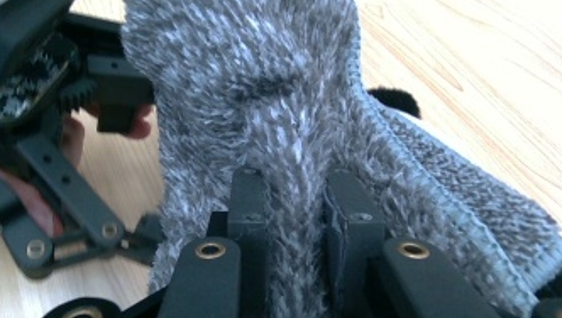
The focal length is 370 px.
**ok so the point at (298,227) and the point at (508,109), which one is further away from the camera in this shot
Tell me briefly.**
Probably the point at (508,109).

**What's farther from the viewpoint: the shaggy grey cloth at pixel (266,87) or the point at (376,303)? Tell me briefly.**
The shaggy grey cloth at pixel (266,87) is deeper.

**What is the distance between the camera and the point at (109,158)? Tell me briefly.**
Roughly 10 inches.

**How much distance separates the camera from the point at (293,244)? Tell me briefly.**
3 inches or so.

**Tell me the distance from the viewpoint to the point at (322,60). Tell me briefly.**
Approximately 4 inches.

